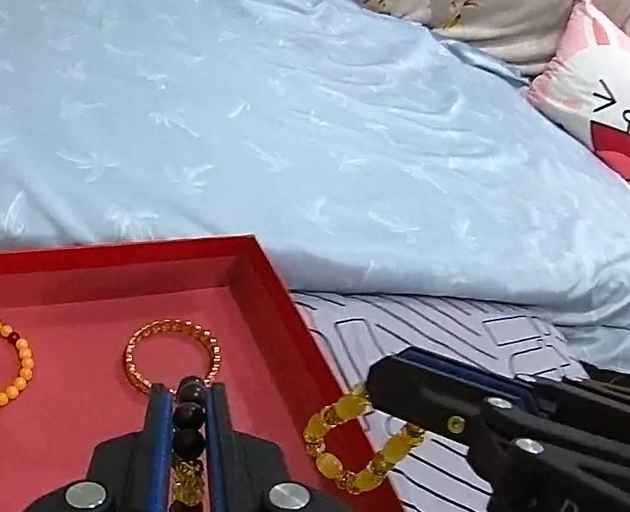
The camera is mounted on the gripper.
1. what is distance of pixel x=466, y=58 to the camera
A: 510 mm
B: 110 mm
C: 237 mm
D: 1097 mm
D
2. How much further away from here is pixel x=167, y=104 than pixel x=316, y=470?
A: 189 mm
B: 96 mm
A
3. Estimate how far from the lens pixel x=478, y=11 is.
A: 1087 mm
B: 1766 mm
A
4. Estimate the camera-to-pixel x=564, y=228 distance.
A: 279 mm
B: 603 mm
B
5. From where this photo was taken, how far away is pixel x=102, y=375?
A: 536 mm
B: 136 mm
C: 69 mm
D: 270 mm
D
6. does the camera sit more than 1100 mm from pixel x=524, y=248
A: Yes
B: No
B
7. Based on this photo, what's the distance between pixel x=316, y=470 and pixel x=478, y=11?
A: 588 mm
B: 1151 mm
B
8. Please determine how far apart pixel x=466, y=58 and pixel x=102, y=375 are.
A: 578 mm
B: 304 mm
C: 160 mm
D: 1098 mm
D
